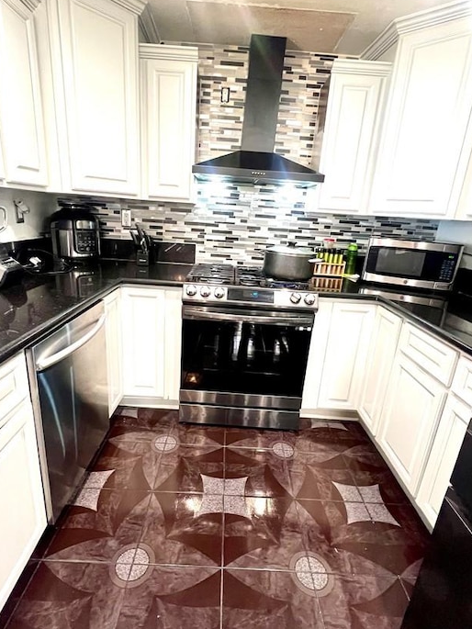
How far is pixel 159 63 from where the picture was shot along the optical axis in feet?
6.65

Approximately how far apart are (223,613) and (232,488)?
576 mm

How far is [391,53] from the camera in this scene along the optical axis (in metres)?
2.08

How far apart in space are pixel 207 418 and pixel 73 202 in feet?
6.09

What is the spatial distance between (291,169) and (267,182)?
0.28 meters

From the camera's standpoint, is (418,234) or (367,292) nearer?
(367,292)

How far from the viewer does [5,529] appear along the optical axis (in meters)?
1.02

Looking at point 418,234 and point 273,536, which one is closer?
point 273,536

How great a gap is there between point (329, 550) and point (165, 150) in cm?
238

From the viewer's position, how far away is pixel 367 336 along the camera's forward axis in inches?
85.2

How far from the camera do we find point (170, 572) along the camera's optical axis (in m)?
1.28

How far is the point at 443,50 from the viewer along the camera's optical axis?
6.04ft

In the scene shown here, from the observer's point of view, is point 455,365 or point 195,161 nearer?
point 455,365

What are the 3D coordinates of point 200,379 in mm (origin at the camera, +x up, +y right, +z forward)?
(-433, -235, 2180)

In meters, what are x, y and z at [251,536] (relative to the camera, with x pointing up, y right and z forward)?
(-0.99, 0.07, 1.46)

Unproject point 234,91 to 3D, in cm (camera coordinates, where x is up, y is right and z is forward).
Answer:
(155, -1, 234)

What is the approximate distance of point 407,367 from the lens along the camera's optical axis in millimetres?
1758

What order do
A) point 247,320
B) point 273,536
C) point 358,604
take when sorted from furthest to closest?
point 247,320 → point 273,536 → point 358,604

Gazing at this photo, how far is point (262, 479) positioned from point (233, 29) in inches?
106

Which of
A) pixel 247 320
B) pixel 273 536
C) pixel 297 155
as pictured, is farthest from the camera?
pixel 297 155

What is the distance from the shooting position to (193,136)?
7.04 ft

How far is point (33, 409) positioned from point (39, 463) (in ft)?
0.76

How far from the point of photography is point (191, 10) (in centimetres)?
191
